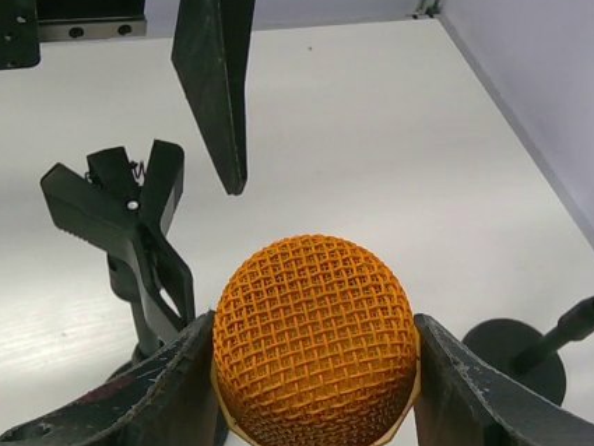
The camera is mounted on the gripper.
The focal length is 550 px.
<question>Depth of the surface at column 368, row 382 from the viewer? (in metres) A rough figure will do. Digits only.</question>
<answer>0.10</answer>
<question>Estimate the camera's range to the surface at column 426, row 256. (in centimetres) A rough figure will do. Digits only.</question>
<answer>58</answer>
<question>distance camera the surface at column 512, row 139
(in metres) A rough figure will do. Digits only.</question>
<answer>0.71</answer>
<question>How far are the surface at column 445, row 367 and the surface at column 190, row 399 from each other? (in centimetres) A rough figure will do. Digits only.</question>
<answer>5</answer>
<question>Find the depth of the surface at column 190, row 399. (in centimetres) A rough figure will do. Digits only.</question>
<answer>10</answer>
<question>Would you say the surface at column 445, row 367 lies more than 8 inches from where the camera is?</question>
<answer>no</answer>
